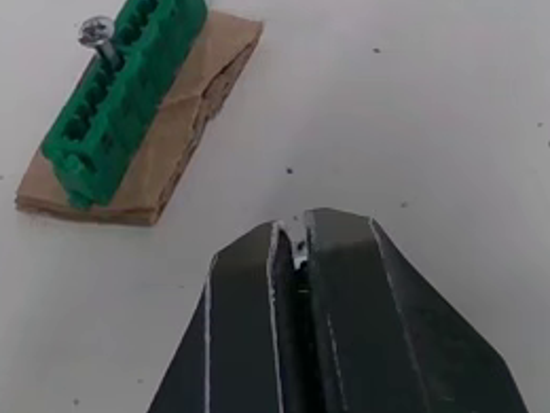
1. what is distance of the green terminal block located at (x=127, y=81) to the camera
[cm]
13.5 cm
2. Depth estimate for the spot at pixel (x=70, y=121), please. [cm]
13.1 cm
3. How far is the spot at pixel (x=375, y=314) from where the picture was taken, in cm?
7.3 cm
